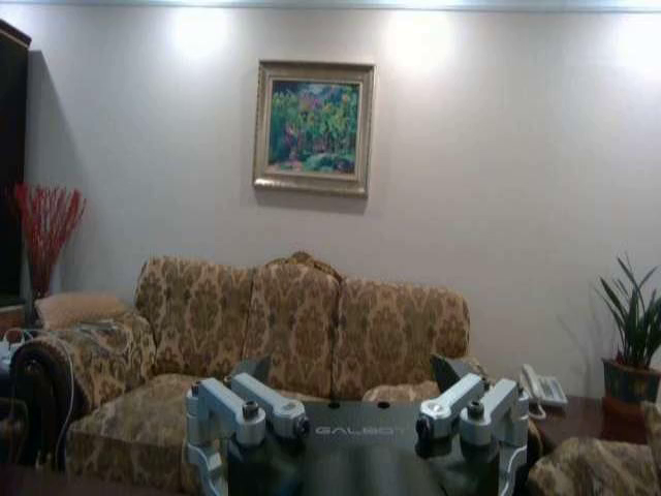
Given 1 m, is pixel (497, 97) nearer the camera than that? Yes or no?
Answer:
No.
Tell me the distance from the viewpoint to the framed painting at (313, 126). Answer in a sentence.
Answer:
The framed painting at (313, 126) has a depth from the camera of 2.24 m.
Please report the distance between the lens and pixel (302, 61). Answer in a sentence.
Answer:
Relative to the camera, pixel (302, 61) sits at a depth of 2.22 m.
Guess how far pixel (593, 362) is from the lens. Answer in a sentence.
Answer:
Along the camera's viewing axis, pixel (593, 362) is 2.07 m out.
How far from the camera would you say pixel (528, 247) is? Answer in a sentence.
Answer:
The depth of pixel (528, 247) is 2.11 m.
